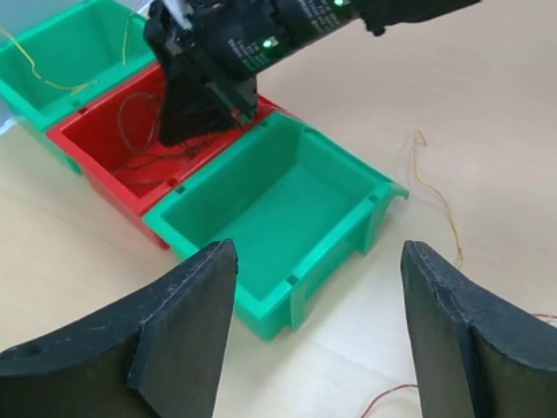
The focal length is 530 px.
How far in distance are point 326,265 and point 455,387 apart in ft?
1.05

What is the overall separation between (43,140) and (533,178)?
47.7 centimetres

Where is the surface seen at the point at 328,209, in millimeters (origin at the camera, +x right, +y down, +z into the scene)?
(46, 1, 473)

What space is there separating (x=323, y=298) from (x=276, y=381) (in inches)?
2.96

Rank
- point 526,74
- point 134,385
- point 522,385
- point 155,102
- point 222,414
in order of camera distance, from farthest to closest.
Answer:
1. point 526,74
2. point 155,102
3. point 222,414
4. point 134,385
5. point 522,385

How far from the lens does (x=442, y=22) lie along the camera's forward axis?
0.62 meters

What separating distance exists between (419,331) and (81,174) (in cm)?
45.1

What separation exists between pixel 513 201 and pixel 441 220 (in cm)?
7.5

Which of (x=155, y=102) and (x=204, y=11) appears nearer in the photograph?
(x=204, y=11)

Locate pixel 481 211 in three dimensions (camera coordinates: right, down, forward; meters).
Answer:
(0.187, 0.002, 0.467)

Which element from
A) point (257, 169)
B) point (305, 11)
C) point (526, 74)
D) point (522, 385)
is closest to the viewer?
point (522, 385)

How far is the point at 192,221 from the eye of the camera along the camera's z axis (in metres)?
0.43

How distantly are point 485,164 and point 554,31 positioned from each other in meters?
0.24

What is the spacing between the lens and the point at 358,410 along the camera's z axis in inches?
14.94

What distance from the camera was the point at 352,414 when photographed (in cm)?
37.8

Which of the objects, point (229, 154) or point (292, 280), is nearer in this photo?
point (292, 280)

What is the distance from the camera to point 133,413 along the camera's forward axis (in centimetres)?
8.3

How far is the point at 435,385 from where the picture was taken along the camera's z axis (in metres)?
0.10

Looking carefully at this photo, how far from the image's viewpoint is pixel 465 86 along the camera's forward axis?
0.56 meters

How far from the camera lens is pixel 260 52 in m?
0.36

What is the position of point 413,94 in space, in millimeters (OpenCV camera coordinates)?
(146, -124, 552)

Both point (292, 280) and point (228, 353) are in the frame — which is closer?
point (292, 280)

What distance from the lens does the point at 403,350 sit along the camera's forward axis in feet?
1.32
